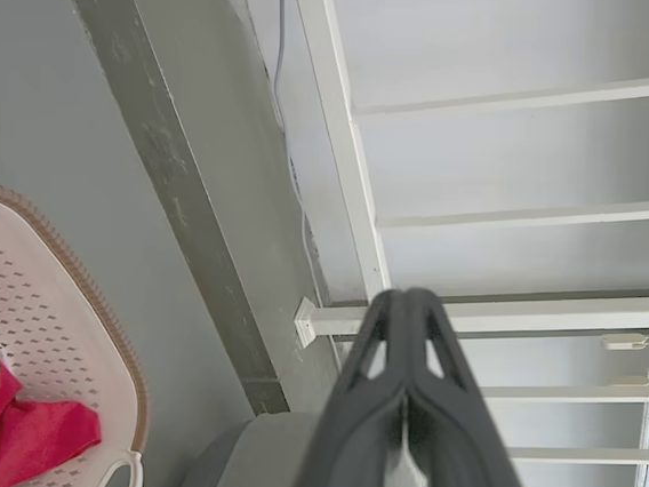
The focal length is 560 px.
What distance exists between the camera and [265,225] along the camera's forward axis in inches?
37.84

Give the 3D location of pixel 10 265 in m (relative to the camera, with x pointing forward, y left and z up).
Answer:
(0.457, 0.244, -0.018)

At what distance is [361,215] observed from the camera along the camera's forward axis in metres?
0.895

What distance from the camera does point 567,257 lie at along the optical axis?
1.108m

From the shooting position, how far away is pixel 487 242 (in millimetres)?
1127

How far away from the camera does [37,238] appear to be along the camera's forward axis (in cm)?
43.8

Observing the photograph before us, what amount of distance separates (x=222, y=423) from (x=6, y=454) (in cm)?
47.4

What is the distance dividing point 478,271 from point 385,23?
53.1 cm

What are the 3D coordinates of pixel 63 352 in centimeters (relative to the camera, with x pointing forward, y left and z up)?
(51.4, 23.2, -9.8)

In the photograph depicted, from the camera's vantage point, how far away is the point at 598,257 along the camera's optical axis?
1.089m

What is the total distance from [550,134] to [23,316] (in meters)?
0.887

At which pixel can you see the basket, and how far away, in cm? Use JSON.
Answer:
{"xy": [31, 338], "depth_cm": 51.0}

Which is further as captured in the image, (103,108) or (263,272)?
(263,272)

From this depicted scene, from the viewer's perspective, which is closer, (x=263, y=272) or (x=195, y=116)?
(x=195, y=116)

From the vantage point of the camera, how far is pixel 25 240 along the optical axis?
0.439 m

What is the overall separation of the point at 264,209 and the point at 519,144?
493mm

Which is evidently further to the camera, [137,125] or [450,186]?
[450,186]

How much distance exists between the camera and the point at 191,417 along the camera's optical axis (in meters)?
0.832
